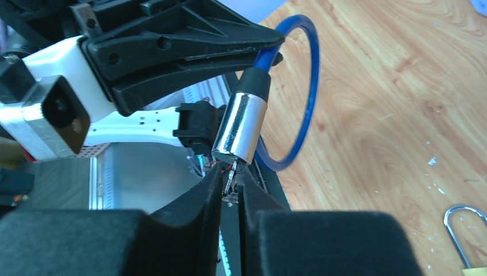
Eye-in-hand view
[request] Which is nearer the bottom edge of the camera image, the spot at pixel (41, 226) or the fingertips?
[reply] the spot at pixel (41, 226)
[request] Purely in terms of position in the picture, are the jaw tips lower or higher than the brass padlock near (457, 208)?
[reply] higher
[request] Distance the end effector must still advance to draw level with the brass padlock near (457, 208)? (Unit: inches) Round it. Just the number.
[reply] 2
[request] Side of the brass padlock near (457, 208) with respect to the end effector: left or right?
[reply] right
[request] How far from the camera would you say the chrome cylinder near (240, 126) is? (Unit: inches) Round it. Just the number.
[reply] 6
